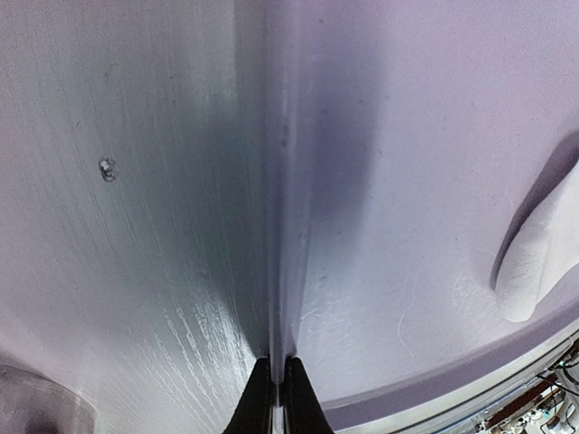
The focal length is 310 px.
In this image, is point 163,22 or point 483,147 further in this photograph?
point 483,147

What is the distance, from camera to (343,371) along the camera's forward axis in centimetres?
11.2

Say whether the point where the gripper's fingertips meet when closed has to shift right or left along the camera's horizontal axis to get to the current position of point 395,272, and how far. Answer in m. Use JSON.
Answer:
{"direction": "right", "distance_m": 0.031}

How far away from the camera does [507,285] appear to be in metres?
0.092

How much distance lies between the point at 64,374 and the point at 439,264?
0.449 ft

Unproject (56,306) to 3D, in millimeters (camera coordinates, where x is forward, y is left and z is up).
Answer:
(65, 60, -25)

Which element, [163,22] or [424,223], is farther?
[424,223]

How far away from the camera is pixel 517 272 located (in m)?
0.086

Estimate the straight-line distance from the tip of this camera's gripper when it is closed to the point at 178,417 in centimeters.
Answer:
7.4

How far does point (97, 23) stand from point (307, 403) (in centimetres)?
8.8

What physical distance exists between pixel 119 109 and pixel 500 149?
0.082m

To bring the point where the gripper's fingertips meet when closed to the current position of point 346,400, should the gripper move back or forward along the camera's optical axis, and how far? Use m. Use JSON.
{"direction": "forward", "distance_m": 0.045}

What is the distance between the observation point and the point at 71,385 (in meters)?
0.091

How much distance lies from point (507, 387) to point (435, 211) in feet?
1.440

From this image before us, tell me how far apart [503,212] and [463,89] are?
4.5 cm

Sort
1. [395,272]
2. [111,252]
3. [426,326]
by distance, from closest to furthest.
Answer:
[111,252], [395,272], [426,326]

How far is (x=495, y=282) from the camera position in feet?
0.321

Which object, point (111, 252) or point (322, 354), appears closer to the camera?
point (111, 252)

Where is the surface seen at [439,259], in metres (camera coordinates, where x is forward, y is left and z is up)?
(0.080, -0.045, -0.014)

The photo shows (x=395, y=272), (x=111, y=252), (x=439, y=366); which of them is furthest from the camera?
(x=439, y=366)

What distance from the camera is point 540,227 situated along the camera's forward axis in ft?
0.244

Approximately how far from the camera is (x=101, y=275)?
62 mm

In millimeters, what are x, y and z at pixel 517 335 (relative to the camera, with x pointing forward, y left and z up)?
(156, -162, -85)

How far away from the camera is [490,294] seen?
0.102 meters

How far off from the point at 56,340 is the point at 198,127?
0.083 m

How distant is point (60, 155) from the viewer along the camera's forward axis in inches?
1.75

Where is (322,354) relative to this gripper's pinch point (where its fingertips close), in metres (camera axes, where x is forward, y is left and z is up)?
(0.005, -0.014, 0.002)
